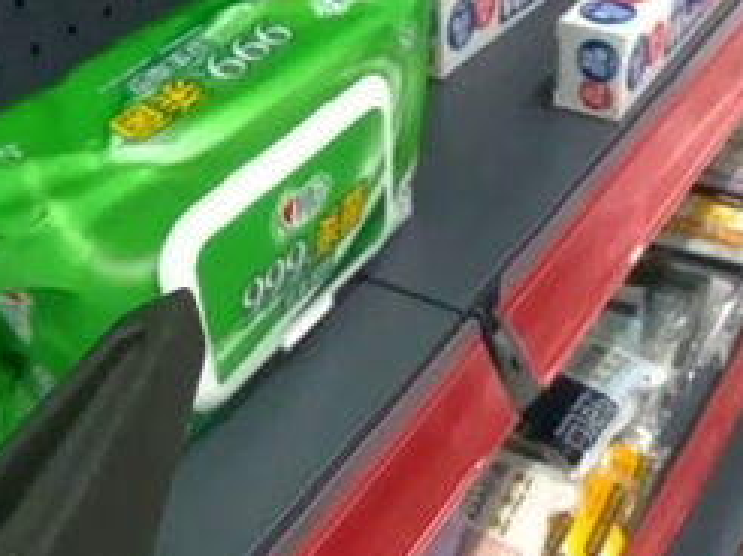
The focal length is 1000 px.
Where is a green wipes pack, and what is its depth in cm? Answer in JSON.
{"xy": [200, 170], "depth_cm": 27.5}
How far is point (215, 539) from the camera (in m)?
0.300
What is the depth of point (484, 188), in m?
0.429
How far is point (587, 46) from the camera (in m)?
0.451
